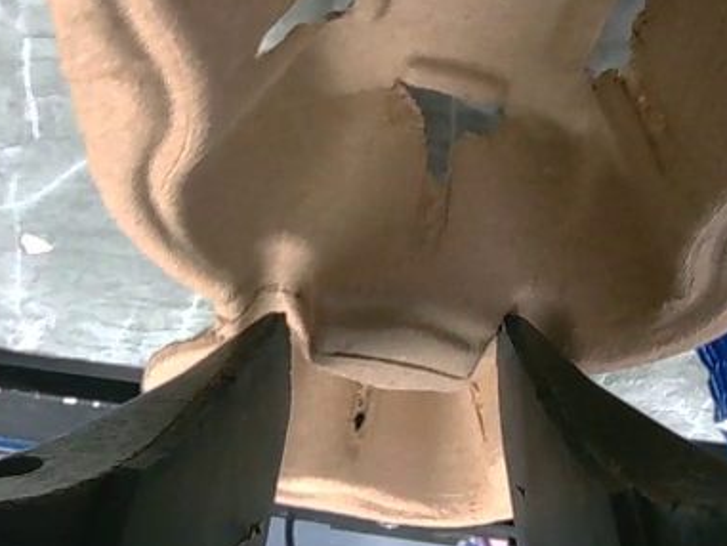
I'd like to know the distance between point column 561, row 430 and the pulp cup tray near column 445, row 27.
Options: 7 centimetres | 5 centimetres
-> 7 centimetres
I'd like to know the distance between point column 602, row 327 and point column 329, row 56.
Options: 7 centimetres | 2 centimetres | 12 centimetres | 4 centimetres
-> 7 centimetres
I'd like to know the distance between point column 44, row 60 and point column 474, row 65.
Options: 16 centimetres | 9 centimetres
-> 9 centimetres
